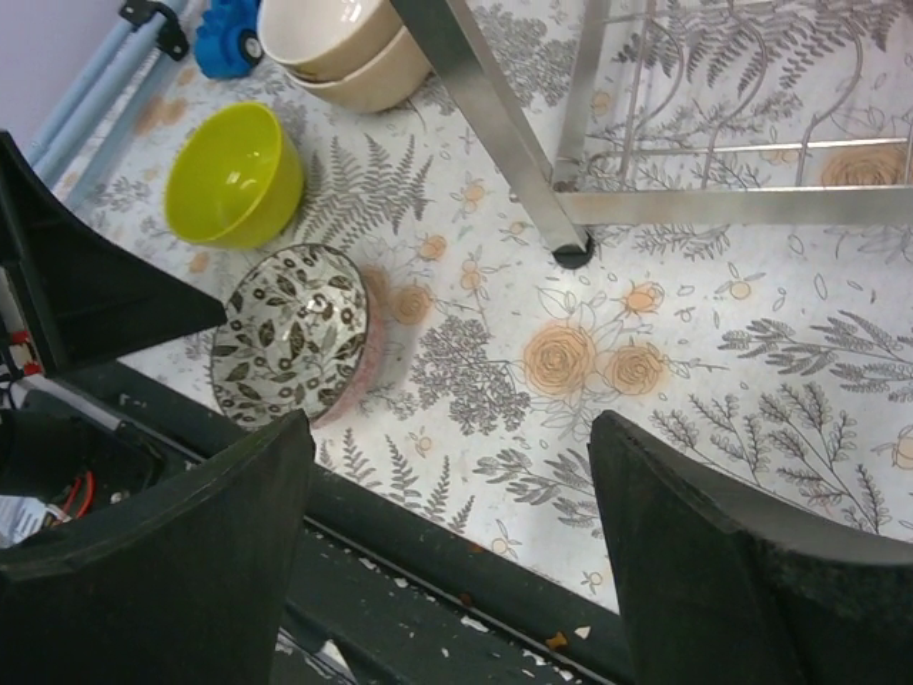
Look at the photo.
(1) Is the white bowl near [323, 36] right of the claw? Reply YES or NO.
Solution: NO
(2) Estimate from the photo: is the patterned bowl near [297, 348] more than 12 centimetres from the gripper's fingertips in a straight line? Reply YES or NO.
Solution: YES
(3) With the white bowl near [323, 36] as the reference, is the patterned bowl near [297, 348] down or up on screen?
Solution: Down
